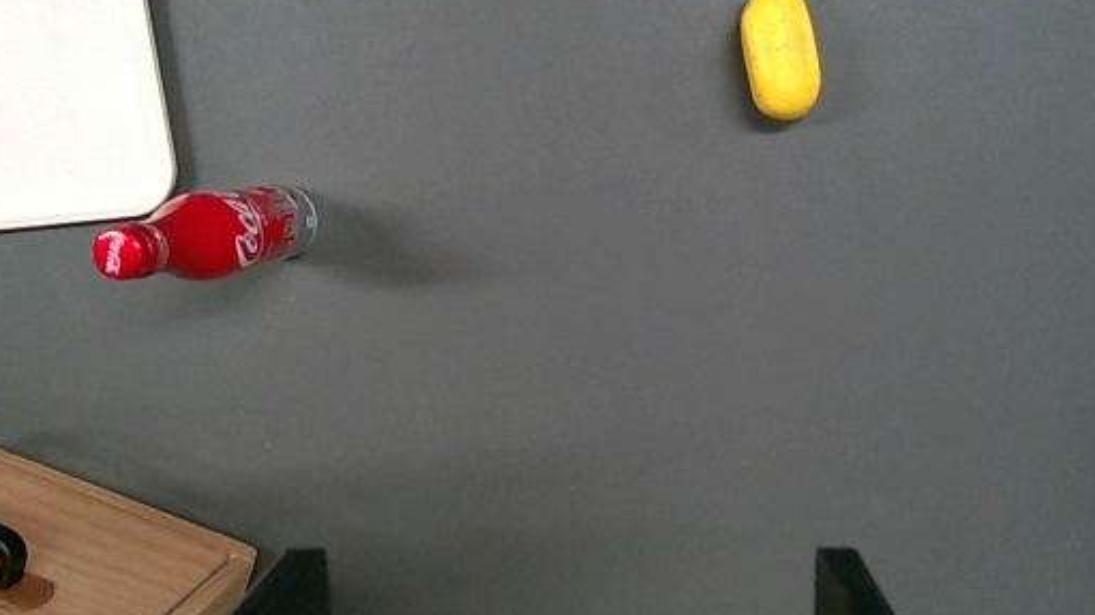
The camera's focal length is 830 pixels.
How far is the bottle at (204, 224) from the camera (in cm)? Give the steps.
Real size: about 5.2 cm
Endpoints: (202, 191), (208, 279)
Apparent size = sqrt((208 - 202)^2 + (279 - 191)^2) = 88 px
Distance from the camera = focal length * real size / apparent size = 830 * 5.2 / 88 = 49.0 cm
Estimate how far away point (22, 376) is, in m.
0.606
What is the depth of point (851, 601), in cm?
11.6
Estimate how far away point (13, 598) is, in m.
0.491
